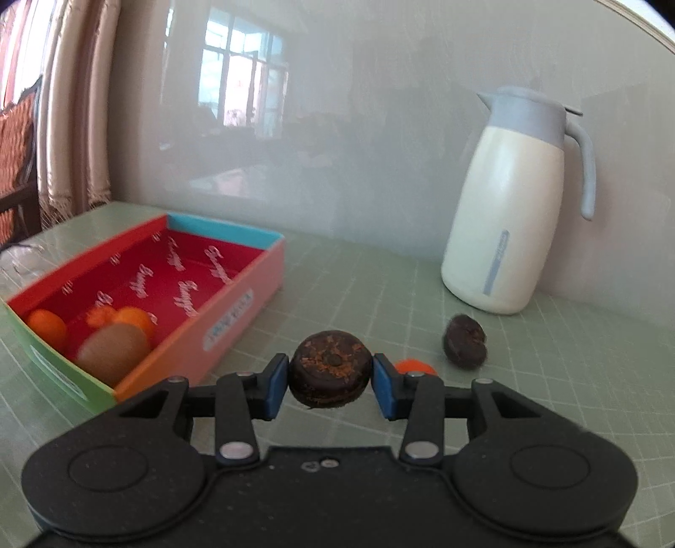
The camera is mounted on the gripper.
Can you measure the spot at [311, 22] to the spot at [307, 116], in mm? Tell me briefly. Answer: From the spot at [311, 22] to the spot at [307, 116] it is 169mm.
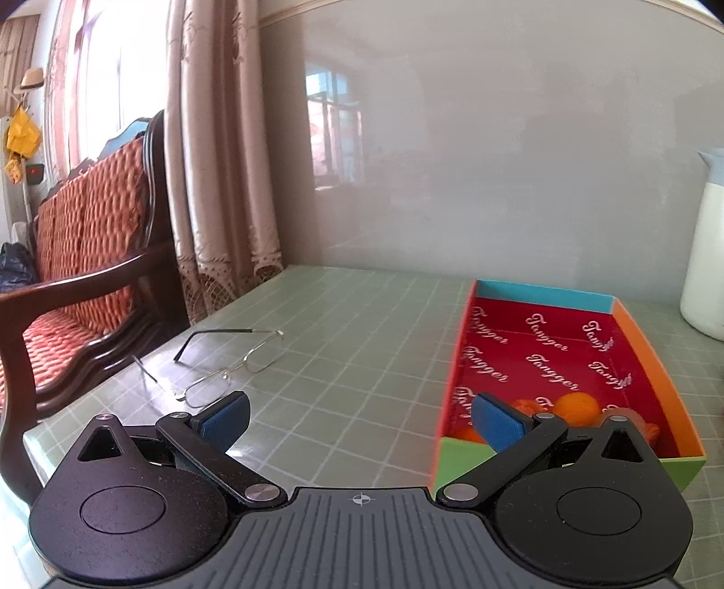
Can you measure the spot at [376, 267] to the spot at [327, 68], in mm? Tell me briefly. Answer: From the spot at [376, 267] to the spot at [327, 68] it is 394mm.
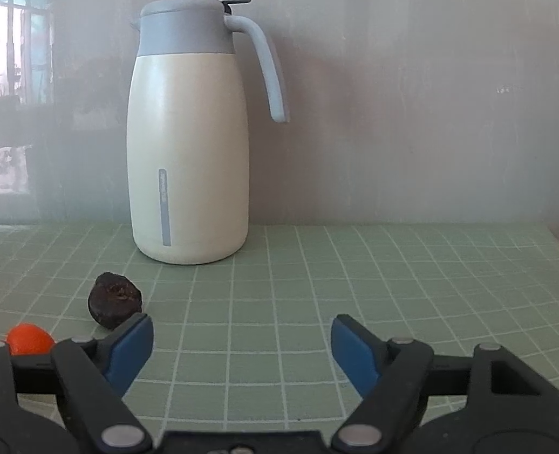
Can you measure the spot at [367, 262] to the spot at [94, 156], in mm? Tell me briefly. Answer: From the spot at [367, 262] to the spot at [94, 156] it is 369mm.
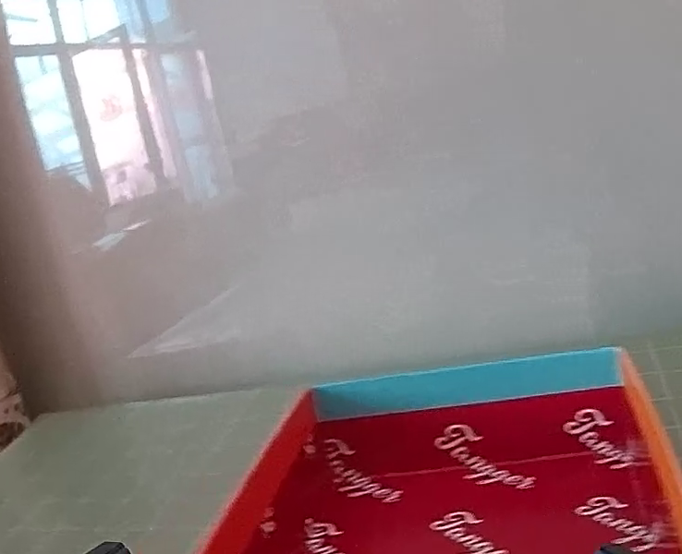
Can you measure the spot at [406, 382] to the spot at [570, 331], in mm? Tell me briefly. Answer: From the spot at [406, 382] to the spot at [570, 331] it is 218mm.
